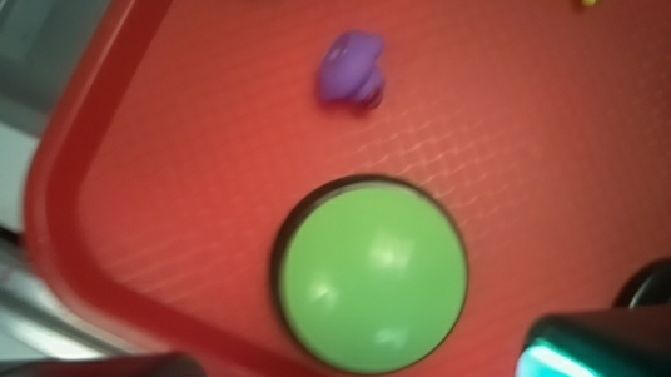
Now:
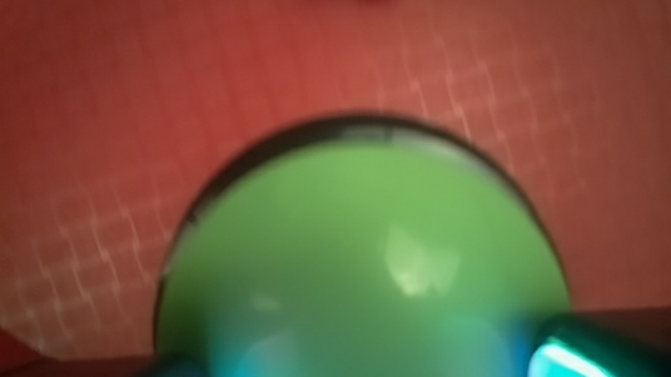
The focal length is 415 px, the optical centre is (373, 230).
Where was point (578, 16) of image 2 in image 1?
[465, 114]
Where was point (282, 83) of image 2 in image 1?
[320, 163]
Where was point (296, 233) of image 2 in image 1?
[345, 228]
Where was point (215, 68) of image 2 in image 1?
[286, 159]
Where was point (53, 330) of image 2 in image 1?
[205, 304]
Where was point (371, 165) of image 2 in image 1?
[373, 198]
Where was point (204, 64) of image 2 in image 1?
[280, 157]
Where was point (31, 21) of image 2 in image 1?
[181, 139]
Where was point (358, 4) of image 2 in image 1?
[354, 121]
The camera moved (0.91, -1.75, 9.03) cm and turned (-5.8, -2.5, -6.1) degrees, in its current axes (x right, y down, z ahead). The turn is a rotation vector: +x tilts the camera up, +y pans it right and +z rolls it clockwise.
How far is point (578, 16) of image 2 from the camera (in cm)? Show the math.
Match in image 1: (465, 114)
Lens distortion: too large to triangulate
Depth ≈ 9.3 cm
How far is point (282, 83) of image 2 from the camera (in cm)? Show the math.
Match in image 1: (320, 163)
Lens distortion: small
Corrected for the turn = (320, 163) rotated by (5.8, 2.5, 6.1) degrees = (347, 115)
Disparity in x = 347 - 282 = 65 px
Pixels from centre = 347 - 373 = -26 px
Depth = (focal length × move right - pixels from centre × move ahead) / disparity = (415 × 0.91 - (-26) × 9.03) / 65 = (377.65 - (-234.78)) / 65 = 612.43 / 65 = 9.4 cm
